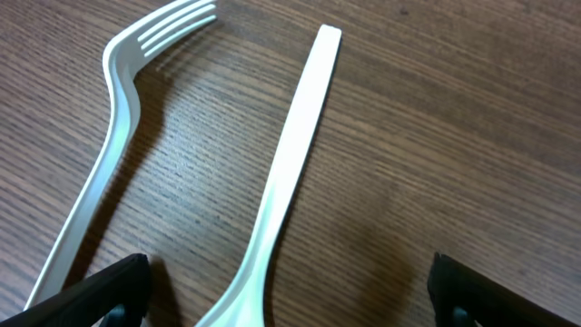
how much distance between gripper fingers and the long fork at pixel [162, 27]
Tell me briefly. About 10 cm.
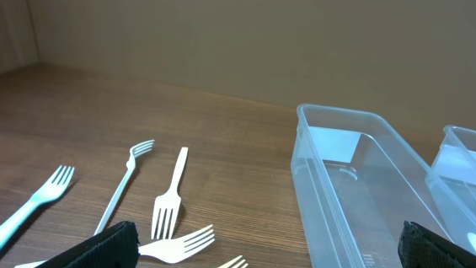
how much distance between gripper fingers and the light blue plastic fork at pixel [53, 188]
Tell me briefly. About 32 cm.
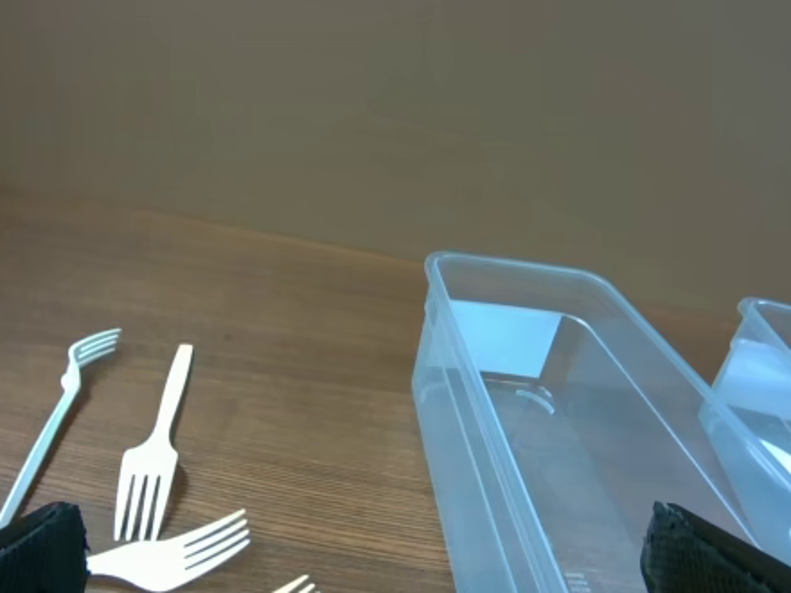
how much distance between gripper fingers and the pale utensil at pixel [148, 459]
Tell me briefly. About 25 cm.
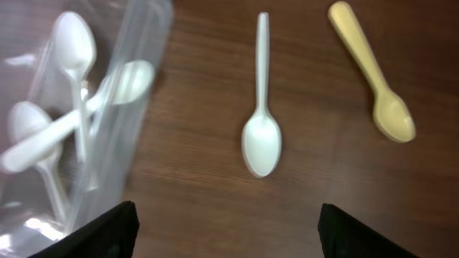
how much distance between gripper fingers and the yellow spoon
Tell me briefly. About 23 cm.
